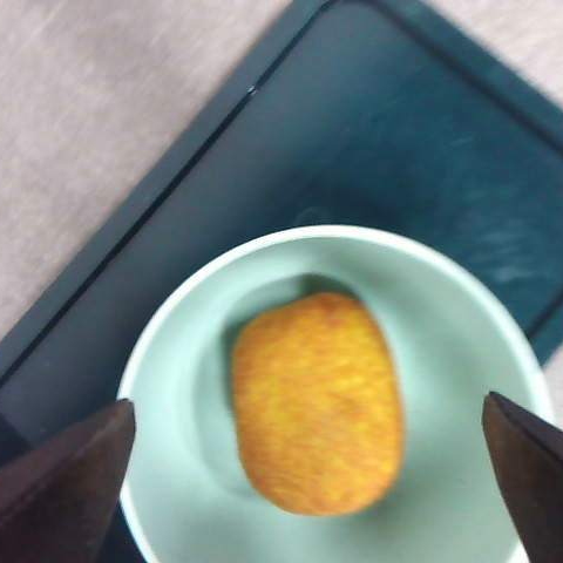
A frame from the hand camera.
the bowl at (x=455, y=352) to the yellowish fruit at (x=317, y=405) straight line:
0.049 m
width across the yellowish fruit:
0.053 m
